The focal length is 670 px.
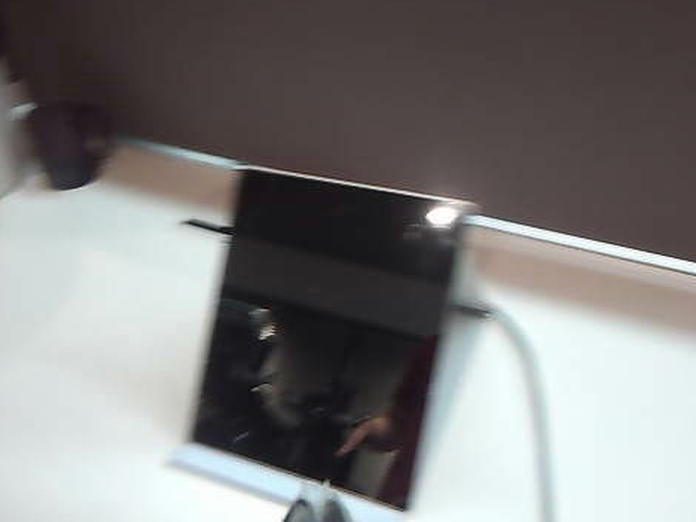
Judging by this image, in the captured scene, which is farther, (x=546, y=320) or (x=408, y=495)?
(x=546, y=320)

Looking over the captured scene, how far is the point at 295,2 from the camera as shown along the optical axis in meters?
0.711

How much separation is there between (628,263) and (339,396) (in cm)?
37.8

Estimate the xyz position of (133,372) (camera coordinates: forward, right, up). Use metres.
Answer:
(0.637, -0.198, -0.103)

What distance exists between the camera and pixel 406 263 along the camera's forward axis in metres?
0.494

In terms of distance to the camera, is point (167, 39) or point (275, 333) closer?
point (275, 333)

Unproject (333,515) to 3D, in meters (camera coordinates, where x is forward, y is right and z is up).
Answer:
(0.488, -0.010, -0.181)

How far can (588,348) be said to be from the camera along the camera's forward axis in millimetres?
618

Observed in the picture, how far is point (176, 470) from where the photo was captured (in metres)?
0.544

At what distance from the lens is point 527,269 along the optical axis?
2.351 ft

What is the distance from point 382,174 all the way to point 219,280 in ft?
1.017

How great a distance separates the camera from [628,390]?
22.61 inches

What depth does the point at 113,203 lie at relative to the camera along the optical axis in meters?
0.892

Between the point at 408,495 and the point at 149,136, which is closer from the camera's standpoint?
the point at 408,495

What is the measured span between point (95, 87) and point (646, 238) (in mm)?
740

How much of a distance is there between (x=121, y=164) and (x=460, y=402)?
25.09 inches

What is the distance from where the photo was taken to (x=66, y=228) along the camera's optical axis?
85.2cm

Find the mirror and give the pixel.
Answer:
[280,476]
